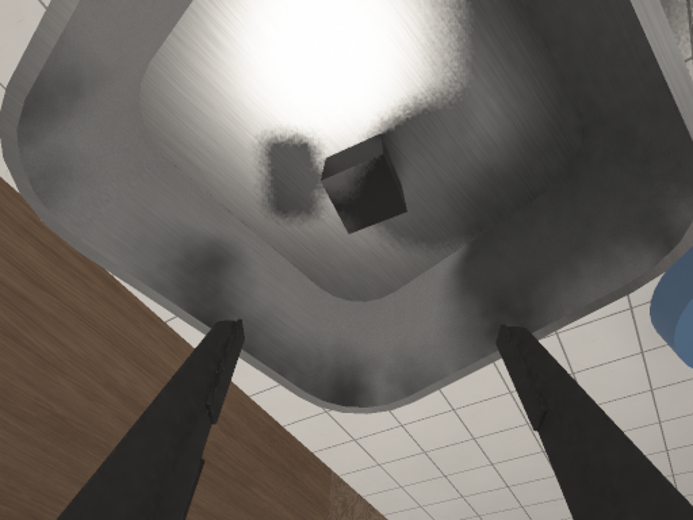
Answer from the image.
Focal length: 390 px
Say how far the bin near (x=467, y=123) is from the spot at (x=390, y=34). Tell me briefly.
About 55 mm, straight-line.

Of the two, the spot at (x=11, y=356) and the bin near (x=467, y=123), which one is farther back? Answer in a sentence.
The spot at (x=11, y=356) lies farther out.

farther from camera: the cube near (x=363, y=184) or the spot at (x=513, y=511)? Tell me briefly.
The spot at (x=513, y=511), by depth.

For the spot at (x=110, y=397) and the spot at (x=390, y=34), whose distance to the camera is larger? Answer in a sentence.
The spot at (x=110, y=397) is the farther one.

